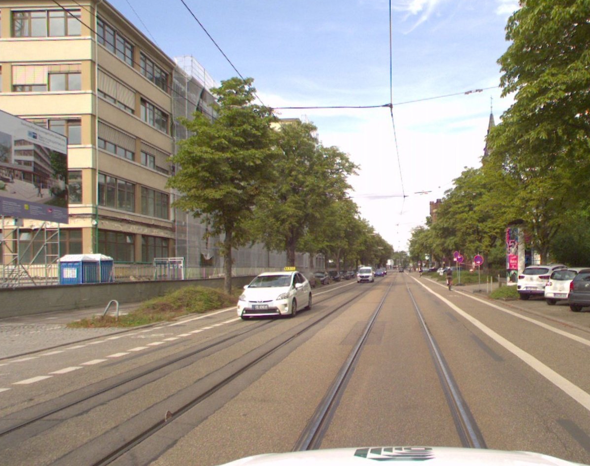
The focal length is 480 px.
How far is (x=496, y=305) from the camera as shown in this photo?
18132mm

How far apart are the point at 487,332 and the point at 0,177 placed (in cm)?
1671

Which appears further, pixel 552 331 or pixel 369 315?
pixel 369 315

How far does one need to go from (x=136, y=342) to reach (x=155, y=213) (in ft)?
118

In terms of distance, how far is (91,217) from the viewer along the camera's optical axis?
37510 millimetres

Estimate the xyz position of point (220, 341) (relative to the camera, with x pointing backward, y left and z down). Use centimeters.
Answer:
(-1061, 151, 232)

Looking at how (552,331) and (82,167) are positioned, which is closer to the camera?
(552,331)

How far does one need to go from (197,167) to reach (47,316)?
8.54m

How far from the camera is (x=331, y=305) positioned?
2008 cm

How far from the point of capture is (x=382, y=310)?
1701 cm

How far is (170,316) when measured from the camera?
1801 cm

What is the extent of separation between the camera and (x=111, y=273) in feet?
76.7

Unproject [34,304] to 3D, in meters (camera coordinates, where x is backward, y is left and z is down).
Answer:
(-18.62, 8.79, 2.54)

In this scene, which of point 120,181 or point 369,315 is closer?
point 369,315

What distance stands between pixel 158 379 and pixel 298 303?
9.34m

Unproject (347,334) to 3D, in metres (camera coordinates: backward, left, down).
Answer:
(-10.78, -1.26, 2.31)

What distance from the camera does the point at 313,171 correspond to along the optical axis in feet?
125

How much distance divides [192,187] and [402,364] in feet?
58.8

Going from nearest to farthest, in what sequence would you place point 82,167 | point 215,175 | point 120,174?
point 215,175 < point 82,167 < point 120,174

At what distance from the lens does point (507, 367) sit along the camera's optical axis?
21.3 ft

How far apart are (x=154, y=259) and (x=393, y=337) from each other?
116 ft

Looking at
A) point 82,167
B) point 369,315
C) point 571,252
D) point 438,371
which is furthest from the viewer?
point 82,167

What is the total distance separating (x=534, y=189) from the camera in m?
23.3
